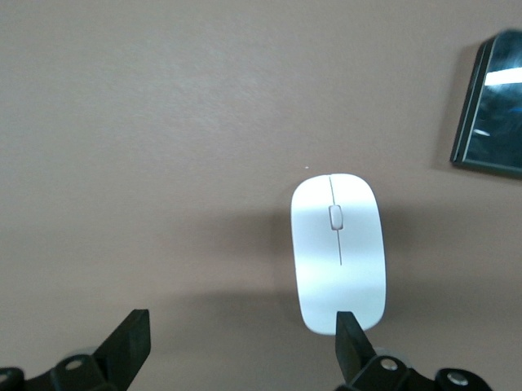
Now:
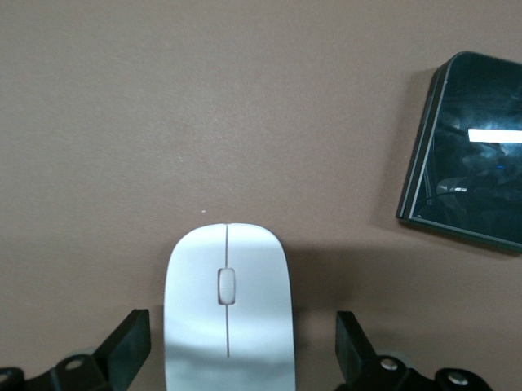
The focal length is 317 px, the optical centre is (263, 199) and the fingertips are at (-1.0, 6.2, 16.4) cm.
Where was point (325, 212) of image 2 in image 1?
[396, 161]
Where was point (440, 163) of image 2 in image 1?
[486, 117]
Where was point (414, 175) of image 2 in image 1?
[465, 128]
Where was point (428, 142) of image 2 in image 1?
[477, 102]
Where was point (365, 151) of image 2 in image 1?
[426, 113]
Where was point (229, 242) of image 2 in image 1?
[333, 187]
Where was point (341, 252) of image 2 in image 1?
[408, 193]
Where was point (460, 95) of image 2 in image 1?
[502, 64]
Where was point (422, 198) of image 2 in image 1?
[473, 145]
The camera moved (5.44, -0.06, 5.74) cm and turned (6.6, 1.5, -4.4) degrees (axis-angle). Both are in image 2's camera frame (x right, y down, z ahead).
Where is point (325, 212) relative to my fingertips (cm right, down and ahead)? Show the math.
In image 1: (396, 161)
Lens distortion: small
Corrected for the turn = (396, 161) rotated by (-6.6, -1.5, 4.4) degrees = (387, 208)
Disparity in x = 387 − 325 = 62 px
Pixels from centre = 387 − 263 = 124 px
Depth = (focal length × move right − pixels from centre × move ahead) ÷ disparity = (317 × 5.44 − 124 × 5.74) ÷ 62 = (1724.48 − 711.76) ÷ 62 = 1012.72 ÷ 62 = 16.3 cm
Right of the camera = (x − centre x) × depth ÷ focal length = (325 − 263) × 16.3 ÷ 317 = 3.2 cm
Down from the camera = (y − centre y) × depth ÷ focal length = (212 − 199) × 16.3 ÷ 317 = 0.7 cm
Offset = (right, down, depth) − fingertips = (3.2, 0.7, 16.3) − (-1.0, 6.2, 16.4) = (4.2, -5.5, -0.1) cm
Between the fingers? no
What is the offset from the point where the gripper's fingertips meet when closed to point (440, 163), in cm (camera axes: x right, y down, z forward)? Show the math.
In image 1: (486, 117)
Lens distortion: small
Corrected for the turn = (486, 117) rotated by (-6.6, -1.5, 4.4) degrees = (474, 172)
Disparity in x = 474 − 440 = 34 px
Pixels from centre = 474 − 263 = 211 px
Depth = (focal length × move right − pixels from centre × move ahead) ÷ disparity = (317 × 5.44 − 211 × 5.74) ÷ 34 = (1724.48 − 1211.14) ÷ 34 = 513.34 ÷ 34 = 15.1 cm
Right of the camera = (x − centre x) × depth ÷ focal length = (440 − 263) × 15.1 ÷ 317 = 8.4 cm
Down from the camera = (y − centre y) × depth ÷ focal length = (163 − 199) × 15.1 ÷ 317 = -1.7 cm
Offset = (right, down, depth) − fingertips = (8.4, -1.7, 15.1) − (-1.0, 6.2, 16.4) = (9.4, -7.9, -1.3) cm
Between the fingers? no
